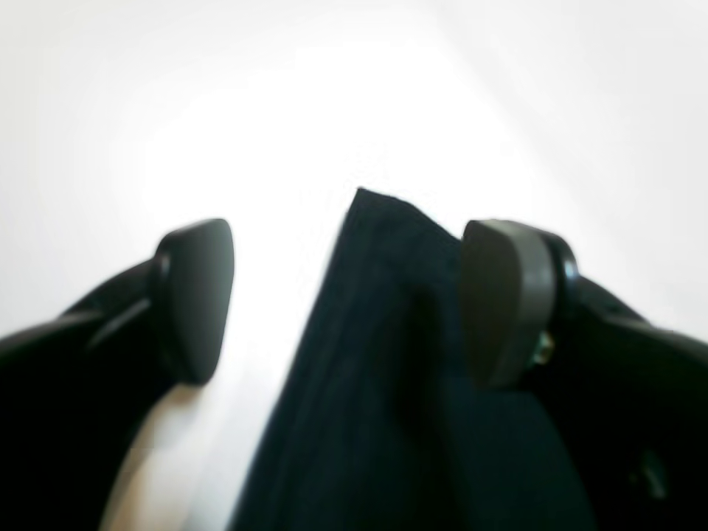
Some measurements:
Prompt: Which is more close to camera, the spot at pixel x=231, y=394 or the spot at pixel x=195, y=95?
Response: the spot at pixel x=231, y=394

Prompt: What's the z-distance of the spot at pixel x=285, y=185 from the camera? Roughly is fine.
Response: approximately 17 centimeters

Prompt: Need depth of the spot at pixel x=300, y=492 from the camera. Roughly is fine.
Response: approximately 13 centimeters

Prompt: What is the depth value of the spot at pixel x=270, y=161? Roughly is fine.
Response: approximately 18 centimeters

